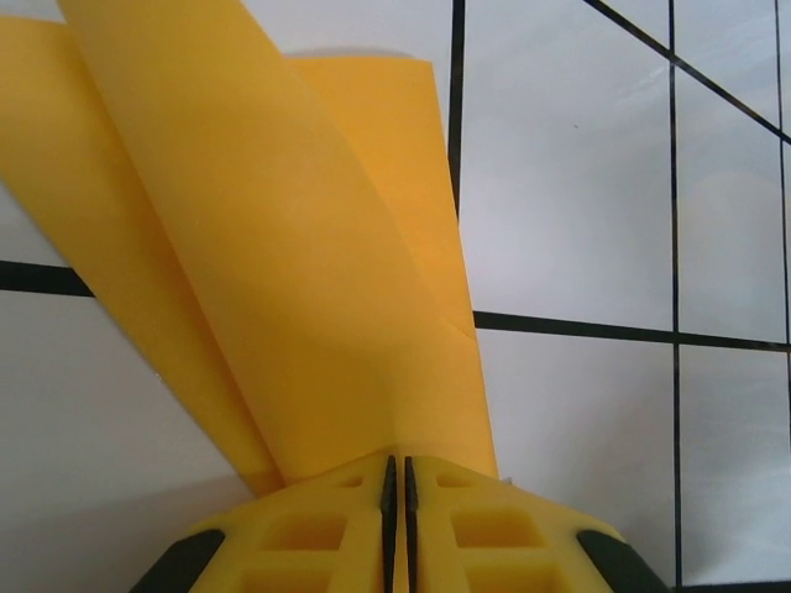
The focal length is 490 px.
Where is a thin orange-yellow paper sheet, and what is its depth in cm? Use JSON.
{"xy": [249, 203], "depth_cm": 7.8}
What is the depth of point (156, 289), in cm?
7.4
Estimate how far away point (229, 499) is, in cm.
8.0
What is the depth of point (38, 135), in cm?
6.8
